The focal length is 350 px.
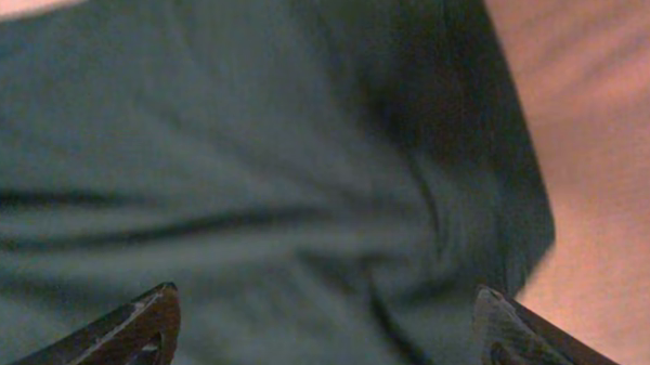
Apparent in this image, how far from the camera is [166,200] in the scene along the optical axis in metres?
0.25

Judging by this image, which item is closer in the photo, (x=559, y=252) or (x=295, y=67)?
(x=559, y=252)

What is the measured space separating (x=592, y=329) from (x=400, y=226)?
112 millimetres

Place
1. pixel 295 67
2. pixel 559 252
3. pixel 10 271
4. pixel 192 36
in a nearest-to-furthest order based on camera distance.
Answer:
pixel 559 252, pixel 295 67, pixel 192 36, pixel 10 271

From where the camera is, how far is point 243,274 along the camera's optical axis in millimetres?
232

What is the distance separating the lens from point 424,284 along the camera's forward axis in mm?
204

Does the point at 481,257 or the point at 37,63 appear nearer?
the point at 481,257

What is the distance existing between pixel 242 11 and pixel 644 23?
23.3 cm

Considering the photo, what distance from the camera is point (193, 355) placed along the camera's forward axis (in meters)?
0.24

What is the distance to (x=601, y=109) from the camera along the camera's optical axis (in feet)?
0.61

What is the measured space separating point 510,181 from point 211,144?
0.19 m

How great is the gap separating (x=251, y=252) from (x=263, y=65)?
0.409 ft

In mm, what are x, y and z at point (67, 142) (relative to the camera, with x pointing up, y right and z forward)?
(31, -201, 274)

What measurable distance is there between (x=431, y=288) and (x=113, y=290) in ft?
0.74

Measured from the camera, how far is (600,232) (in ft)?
0.60

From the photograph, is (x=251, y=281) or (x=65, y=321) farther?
(x=65, y=321)

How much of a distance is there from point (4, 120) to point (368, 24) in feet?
1.00

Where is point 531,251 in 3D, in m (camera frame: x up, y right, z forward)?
(-0.038, 0.113, 0.190)

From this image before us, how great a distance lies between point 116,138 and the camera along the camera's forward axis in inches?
10.33

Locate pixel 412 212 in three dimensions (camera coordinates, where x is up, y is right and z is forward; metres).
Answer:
(-0.018, 0.052, 0.207)

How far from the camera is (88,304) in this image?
0.26 metres

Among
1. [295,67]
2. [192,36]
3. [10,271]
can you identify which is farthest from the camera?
[10,271]

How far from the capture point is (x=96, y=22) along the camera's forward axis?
0.27 meters
